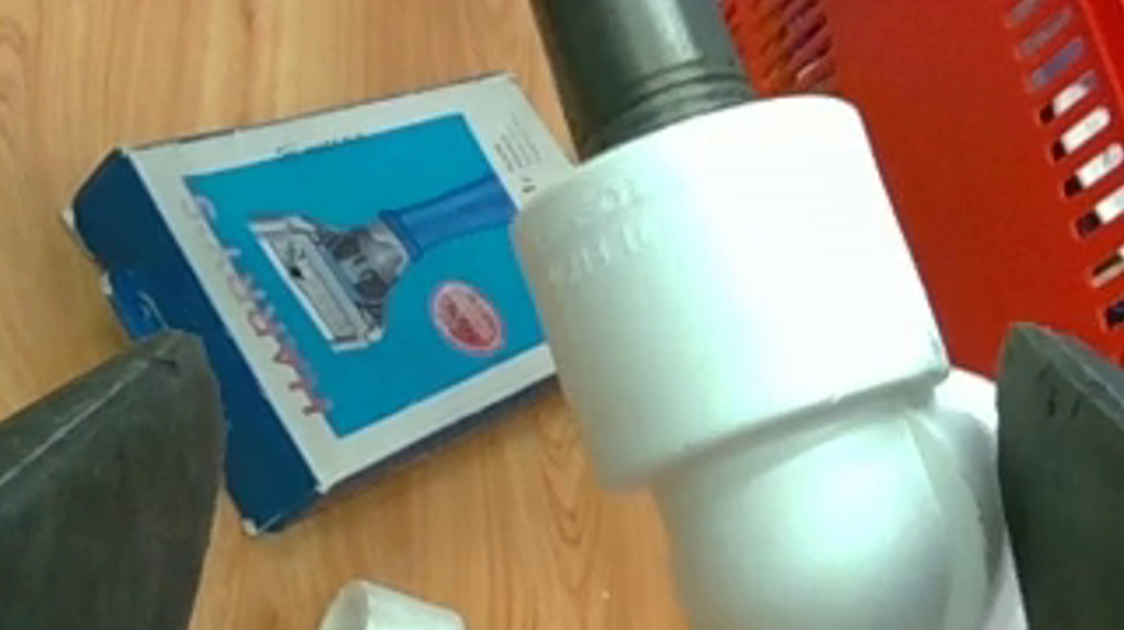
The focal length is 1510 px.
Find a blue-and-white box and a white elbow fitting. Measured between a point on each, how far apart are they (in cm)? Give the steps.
Blue-and-white box: at (295, 236), depth ≈ 45.6 cm
White elbow fitting: at (768, 400), depth ≈ 12.7 cm
Offset in the image plane ≈ 10.7 cm
Depth offset = 45.6 - 12.7 = 32.9 cm
Distance = √(offset in the image plane² + depth offset²) = √(10.7² + 32.9²) = 34.6 cm
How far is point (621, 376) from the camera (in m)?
0.133
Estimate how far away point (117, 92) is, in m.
0.481
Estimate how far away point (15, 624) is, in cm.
8.2
